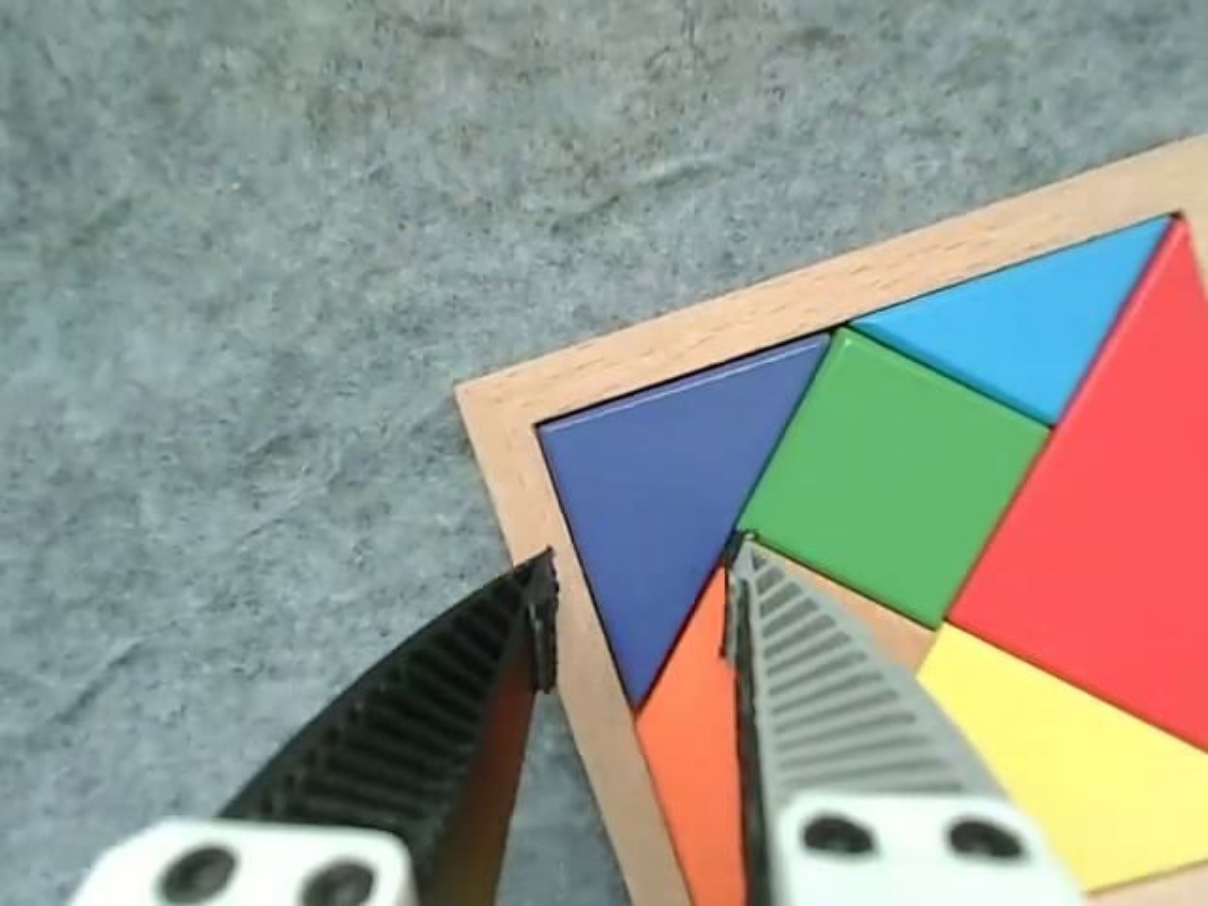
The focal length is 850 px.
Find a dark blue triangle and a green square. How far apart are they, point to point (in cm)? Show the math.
Dark blue triangle: pixel (659, 470), depth ~ 13.2 cm
Green square: pixel (886, 470), depth ~ 13.0 cm
Offset across the image ~ 3.4 cm
Depth offset = 13.2 - 13.0 = 0.2 cm
Total distance = sqrt(offset across the image**2 + depth offset**2) = sqrt(3.4**2 + 0.2**2) = 3.4 cm
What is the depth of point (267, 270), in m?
0.14
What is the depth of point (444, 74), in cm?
13.7
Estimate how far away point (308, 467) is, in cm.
14.4
